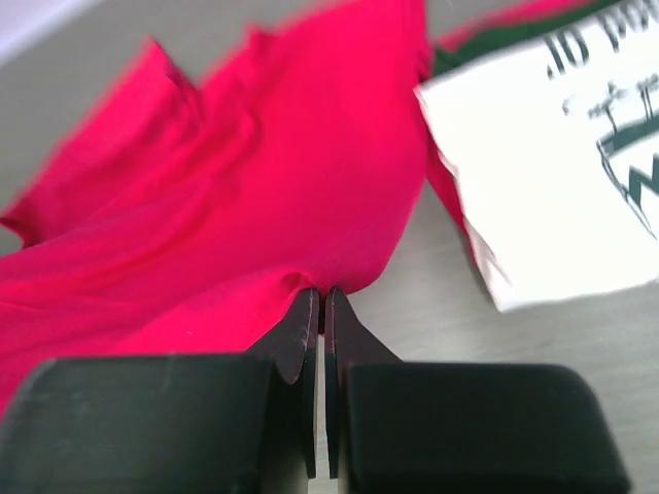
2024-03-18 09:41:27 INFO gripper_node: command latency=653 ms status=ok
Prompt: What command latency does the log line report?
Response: 653 ms

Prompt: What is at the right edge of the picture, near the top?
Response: It is a white item, like a cloth or bag, with dark green and black printing on it.

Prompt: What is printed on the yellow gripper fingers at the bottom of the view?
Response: The gripper fingers are black, not yellow, and no print is visible on them.

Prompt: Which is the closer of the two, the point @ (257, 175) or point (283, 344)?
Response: Point (283, 344) is the nearer one.

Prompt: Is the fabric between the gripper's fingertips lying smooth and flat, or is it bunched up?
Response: Bunched up

